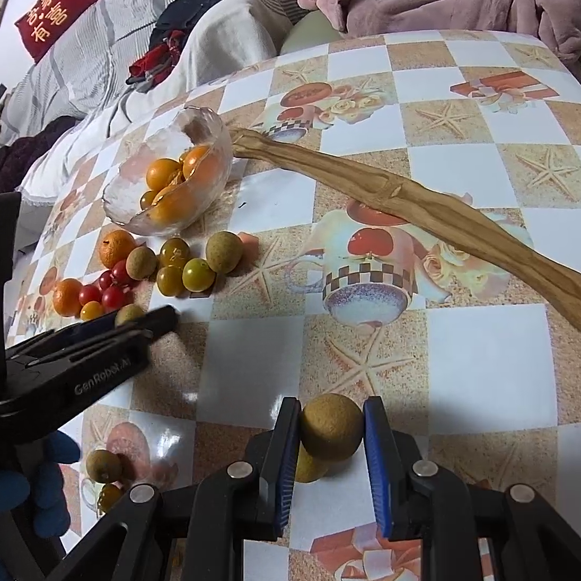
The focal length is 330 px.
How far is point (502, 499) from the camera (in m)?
0.065
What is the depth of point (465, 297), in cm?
15.9
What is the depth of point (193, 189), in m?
0.198
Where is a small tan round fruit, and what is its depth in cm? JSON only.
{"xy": [224, 249], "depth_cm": 19.1}
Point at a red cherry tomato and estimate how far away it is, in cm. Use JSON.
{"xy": [88, 292], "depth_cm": 23.5}
